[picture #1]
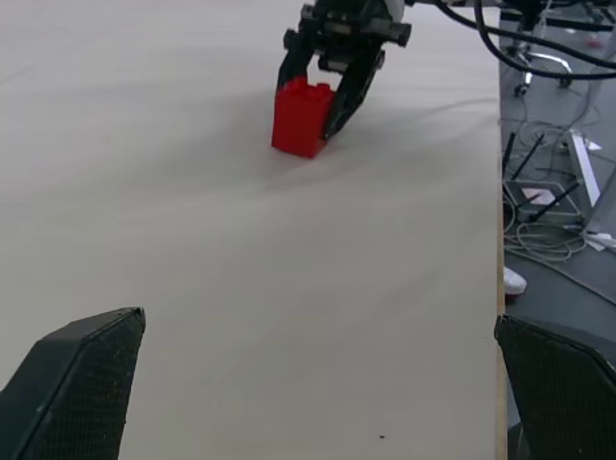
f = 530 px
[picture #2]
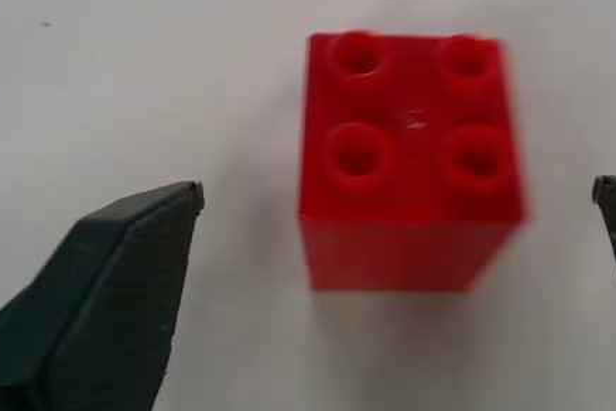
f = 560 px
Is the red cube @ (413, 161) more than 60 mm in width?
No
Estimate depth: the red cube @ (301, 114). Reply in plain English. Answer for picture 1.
The red cube @ (301, 114) is at a depth of 336 mm.
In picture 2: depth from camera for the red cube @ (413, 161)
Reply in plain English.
From where the picture was taken, the red cube @ (413, 161) is about 87 mm away.
